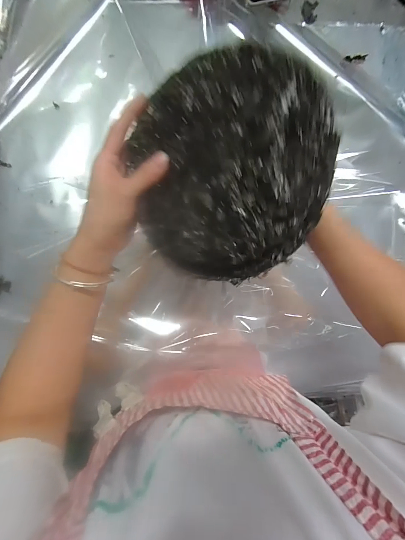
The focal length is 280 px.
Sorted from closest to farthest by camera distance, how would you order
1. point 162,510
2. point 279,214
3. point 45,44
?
point 162,510 < point 279,214 < point 45,44

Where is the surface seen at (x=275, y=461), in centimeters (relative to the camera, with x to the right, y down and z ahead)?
(5.4, 14.1, 20.6)

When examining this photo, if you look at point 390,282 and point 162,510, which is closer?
point 162,510

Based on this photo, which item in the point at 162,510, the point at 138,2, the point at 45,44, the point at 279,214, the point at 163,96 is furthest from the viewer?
the point at 138,2

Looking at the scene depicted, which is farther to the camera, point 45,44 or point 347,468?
point 45,44

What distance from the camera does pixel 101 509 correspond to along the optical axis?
19.3 cm

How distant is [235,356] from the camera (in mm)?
536

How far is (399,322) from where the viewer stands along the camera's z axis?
11.81 inches

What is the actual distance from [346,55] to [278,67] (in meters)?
0.416

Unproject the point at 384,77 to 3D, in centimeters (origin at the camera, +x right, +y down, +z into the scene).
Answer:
(34.8, -37.0, 53.7)

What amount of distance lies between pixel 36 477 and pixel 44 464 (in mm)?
14

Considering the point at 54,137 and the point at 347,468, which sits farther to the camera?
the point at 54,137

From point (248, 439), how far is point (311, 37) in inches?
26.47

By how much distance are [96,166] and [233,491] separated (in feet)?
1.005

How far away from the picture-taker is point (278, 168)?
0.248 metres

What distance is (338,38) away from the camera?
531 millimetres

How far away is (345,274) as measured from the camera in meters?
0.324

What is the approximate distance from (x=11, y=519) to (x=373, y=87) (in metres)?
0.779

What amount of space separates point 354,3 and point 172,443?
0.788 m

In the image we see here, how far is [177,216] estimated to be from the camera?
0.289 meters

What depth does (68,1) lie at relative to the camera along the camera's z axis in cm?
42.9

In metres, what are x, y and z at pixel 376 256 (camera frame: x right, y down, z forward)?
(0.190, -0.015, 0.306)

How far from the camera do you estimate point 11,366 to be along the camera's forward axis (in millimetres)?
306
